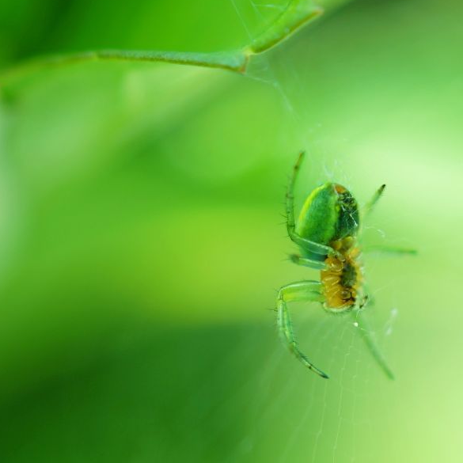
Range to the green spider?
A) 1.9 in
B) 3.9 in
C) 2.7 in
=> A)
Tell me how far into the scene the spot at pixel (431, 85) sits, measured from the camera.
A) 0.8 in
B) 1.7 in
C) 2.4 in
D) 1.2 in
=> B)
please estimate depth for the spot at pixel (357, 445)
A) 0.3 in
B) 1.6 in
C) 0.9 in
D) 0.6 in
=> B)
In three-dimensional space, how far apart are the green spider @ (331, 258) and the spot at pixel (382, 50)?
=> 0.4 in.
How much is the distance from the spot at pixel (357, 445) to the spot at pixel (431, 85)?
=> 0.6 in.
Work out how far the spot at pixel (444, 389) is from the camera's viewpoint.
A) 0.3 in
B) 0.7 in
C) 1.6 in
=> C)
